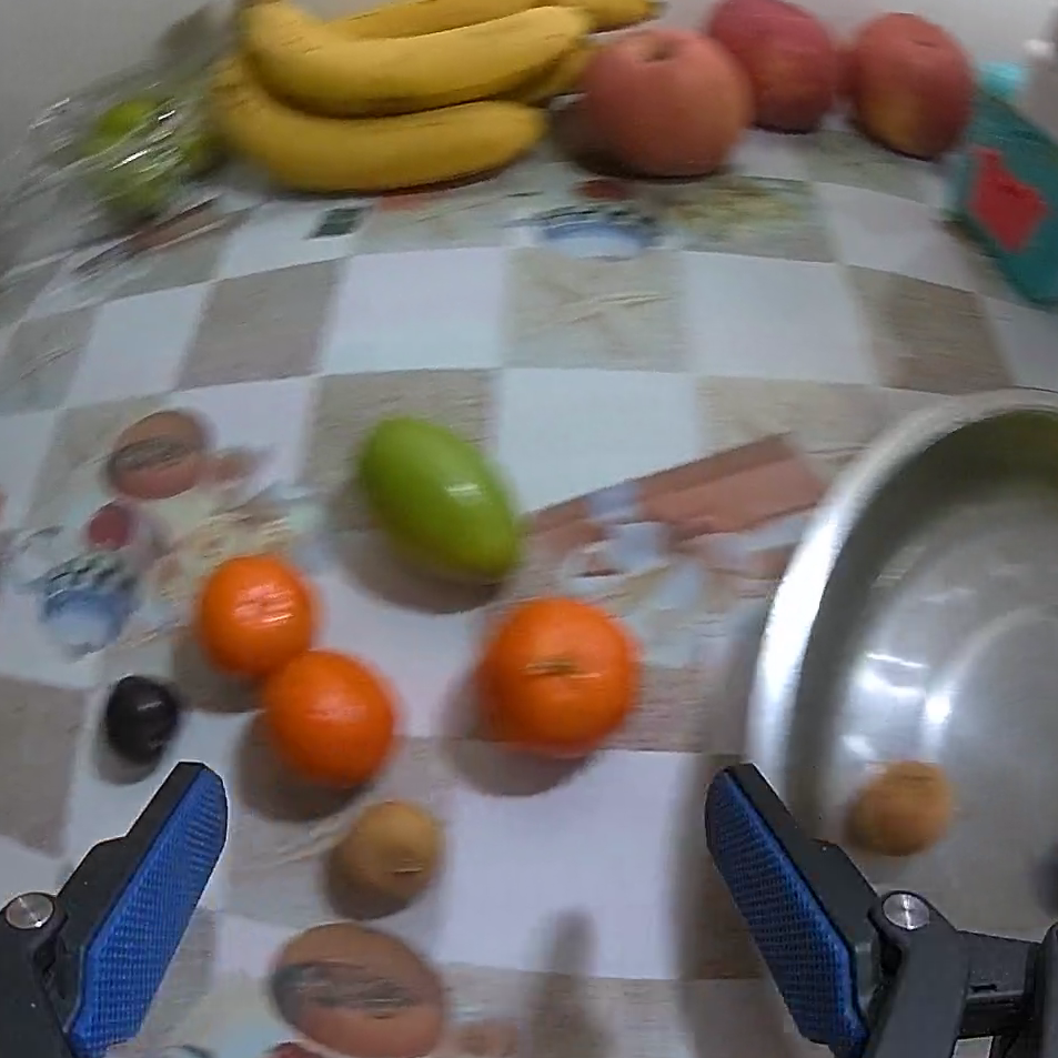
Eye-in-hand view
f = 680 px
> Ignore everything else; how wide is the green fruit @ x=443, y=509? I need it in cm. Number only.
3.5
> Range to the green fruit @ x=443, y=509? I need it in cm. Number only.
17.5
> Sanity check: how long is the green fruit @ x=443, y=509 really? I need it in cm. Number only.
5.6
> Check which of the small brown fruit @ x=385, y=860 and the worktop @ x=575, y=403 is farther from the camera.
worktop
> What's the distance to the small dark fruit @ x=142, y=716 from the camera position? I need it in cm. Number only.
18.2
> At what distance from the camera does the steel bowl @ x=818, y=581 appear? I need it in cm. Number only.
14.7
